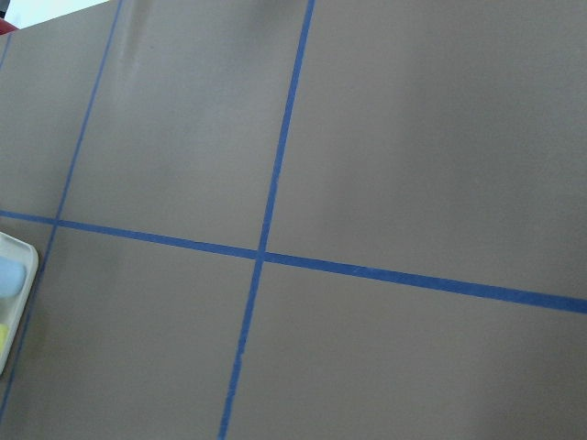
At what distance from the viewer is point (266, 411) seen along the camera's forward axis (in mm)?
396

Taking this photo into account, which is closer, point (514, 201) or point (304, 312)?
point (514, 201)

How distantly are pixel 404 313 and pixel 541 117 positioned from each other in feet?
0.629

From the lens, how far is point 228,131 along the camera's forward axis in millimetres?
512

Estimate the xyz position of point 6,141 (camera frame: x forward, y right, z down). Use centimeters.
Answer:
(81.4, -55.5, -14.9)

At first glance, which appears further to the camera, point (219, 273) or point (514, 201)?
point (219, 273)

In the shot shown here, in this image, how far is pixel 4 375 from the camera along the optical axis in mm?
630

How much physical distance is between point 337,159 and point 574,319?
0.781 feet

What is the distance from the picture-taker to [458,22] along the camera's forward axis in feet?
1.291

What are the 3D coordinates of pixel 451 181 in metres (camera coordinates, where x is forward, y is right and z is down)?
(0.361, 0.134, -0.032)

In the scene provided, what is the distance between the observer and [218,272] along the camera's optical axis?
466 mm

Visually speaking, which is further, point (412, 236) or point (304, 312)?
point (304, 312)

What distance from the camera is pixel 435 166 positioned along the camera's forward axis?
0.371m

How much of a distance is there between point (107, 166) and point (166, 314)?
0.263m

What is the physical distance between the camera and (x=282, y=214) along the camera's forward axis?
0.442m

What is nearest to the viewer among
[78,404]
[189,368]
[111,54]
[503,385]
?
[503,385]

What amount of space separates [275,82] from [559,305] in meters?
0.359

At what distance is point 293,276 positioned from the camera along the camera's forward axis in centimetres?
41.7

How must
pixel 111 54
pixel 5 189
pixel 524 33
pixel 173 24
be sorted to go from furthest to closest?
pixel 5 189, pixel 111 54, pixel 173 24, pixel 524 33

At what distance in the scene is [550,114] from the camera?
33.4 centimetres

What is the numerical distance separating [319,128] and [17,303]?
0.534 meters

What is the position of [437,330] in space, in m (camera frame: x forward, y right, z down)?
(0.337, 0.114, 0.089)

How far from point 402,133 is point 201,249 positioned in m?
0.255
